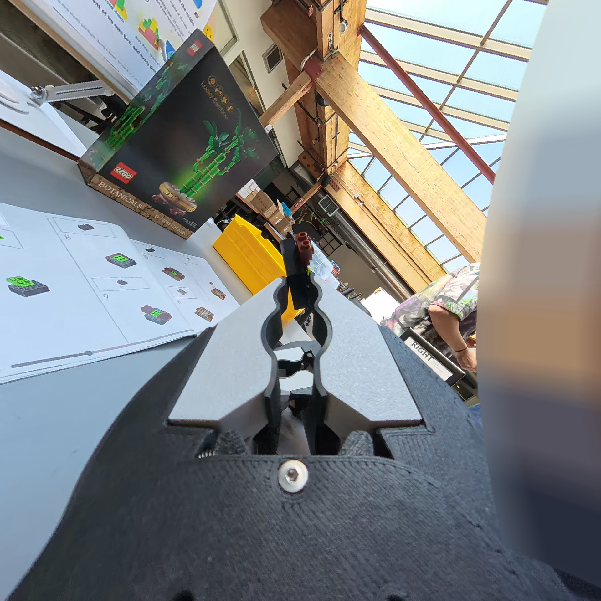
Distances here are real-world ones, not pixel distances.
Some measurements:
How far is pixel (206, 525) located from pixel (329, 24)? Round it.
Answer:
543 cm.
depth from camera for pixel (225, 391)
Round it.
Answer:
7 cm.
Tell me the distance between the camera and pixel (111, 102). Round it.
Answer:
241 cm.
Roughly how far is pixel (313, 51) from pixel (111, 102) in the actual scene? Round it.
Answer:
344 cm.
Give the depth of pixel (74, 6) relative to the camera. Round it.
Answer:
28 cm.
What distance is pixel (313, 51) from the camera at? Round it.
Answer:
413 cm.
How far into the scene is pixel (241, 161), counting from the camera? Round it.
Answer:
46 cm.
